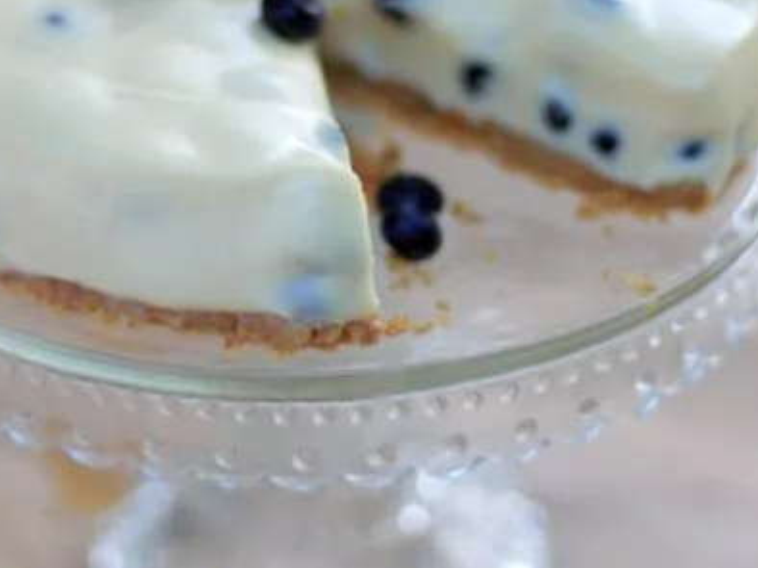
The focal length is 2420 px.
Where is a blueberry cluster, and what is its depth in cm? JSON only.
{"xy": [410, 216], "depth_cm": 60.3}
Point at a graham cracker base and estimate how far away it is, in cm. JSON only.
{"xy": [366, 174], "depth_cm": 65.1}
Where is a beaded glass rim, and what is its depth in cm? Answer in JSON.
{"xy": [316, 387], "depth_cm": 54.5}
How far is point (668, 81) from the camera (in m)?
0.609
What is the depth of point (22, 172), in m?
0.573
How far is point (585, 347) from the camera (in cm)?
55.8
